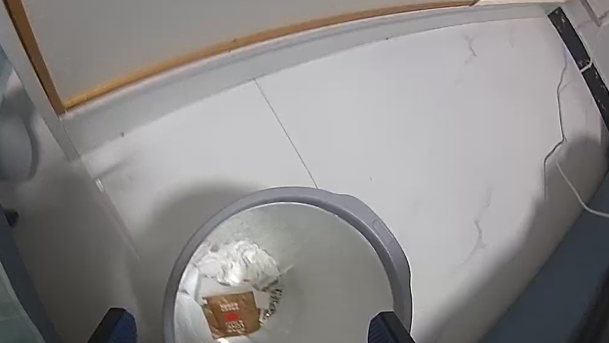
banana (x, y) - can't see any banana
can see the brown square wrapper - yep
